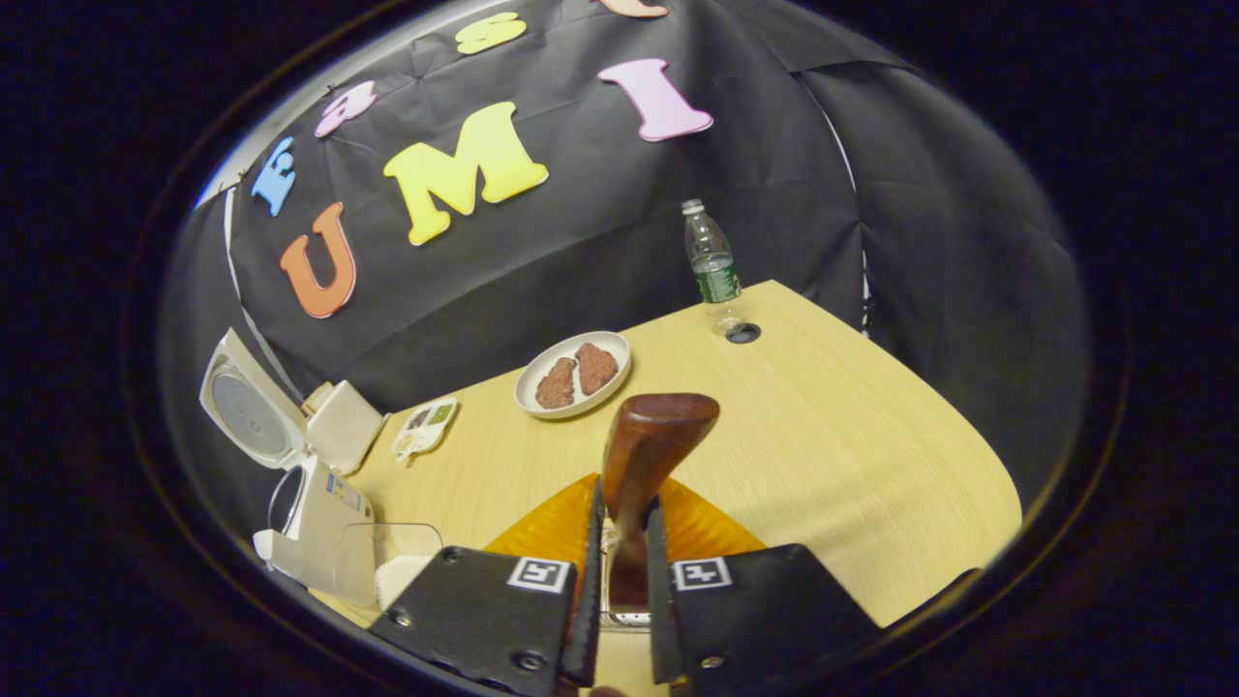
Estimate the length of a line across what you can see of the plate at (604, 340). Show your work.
Actual span ≈ 19.6 cm
Edges: (517, 404), (629, 348)
Span in the image = √((629 − 517)² + (404 − 348)²) = 125 px
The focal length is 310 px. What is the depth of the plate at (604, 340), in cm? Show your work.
Depth = focal length × actual span / span in the image = 310 × 19.6 / 125 = 48.6 cm
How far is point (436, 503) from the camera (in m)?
0.33
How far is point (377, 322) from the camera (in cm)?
59.5
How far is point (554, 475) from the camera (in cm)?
32.1
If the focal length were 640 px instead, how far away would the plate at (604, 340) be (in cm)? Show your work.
Depth = focal length × actual span / span in the image = 640 × 19.6 / 125 = 100.4 cm
